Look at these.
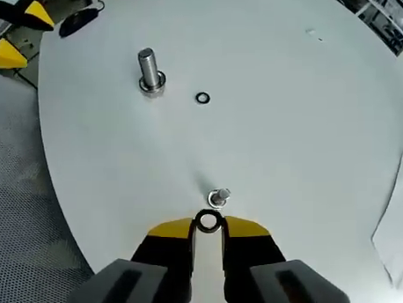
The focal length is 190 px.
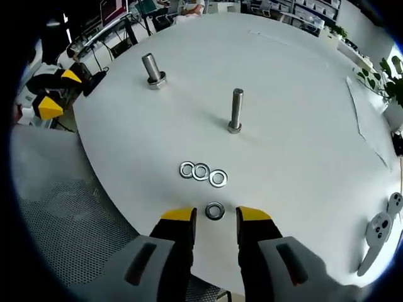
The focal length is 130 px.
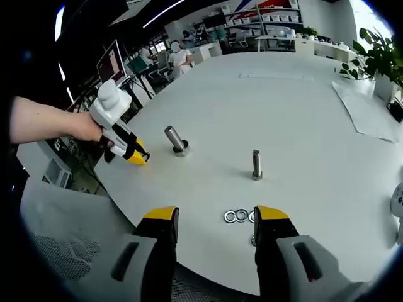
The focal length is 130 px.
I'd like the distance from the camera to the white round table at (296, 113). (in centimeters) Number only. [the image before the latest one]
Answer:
16.3
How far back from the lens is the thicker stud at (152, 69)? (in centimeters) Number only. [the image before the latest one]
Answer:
17.2
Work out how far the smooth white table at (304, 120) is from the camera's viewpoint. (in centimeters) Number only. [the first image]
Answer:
23.9
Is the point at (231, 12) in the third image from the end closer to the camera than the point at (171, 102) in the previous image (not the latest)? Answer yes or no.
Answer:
No
